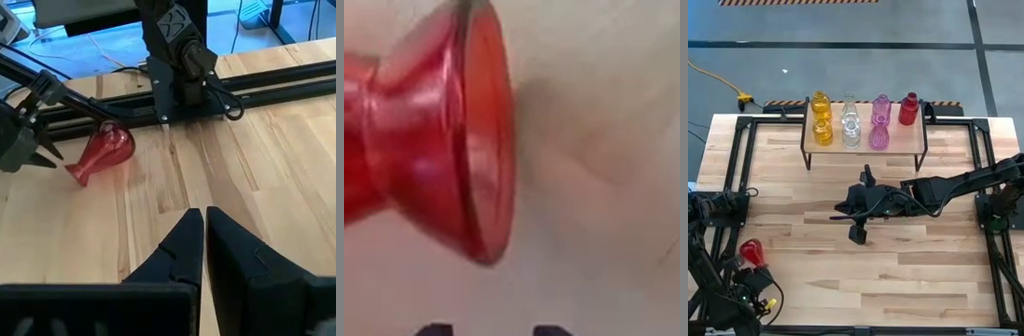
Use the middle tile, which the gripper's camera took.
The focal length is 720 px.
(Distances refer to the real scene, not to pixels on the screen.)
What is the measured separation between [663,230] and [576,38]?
3.8cm

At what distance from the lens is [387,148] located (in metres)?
0.102

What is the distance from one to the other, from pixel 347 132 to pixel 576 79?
4.8 centimetres

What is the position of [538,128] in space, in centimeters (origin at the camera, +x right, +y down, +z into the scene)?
(0.5, -0.7, 13.8)

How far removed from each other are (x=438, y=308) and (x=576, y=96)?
5.2 centimetres

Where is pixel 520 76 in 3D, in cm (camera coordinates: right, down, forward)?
(0.1, -1.7, 13.8)

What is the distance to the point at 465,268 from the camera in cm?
14.6

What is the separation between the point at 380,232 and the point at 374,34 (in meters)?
0.041

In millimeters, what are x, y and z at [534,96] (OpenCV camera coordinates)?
(4, -13, 137)

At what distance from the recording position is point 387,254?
0.497 feet

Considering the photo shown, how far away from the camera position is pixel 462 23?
10.4 cm

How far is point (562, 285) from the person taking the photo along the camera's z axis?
0.140m

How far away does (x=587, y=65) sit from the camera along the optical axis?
0.439 ft

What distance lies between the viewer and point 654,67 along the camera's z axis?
0.427 feet

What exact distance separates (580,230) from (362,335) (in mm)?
56

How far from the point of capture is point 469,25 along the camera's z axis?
0.343ft

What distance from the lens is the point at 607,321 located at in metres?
0.138
